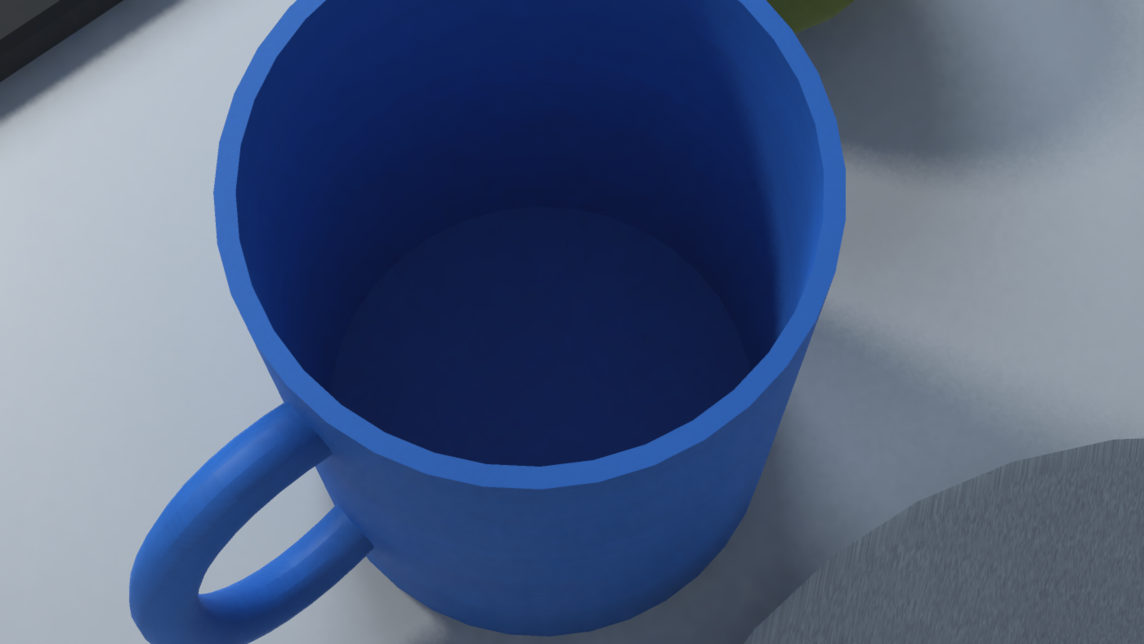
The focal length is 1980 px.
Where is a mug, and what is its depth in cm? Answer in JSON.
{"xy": [508, 303], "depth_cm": 37.7}
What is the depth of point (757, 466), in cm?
32.0
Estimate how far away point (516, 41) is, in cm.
31.6
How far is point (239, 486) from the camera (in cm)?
27.0
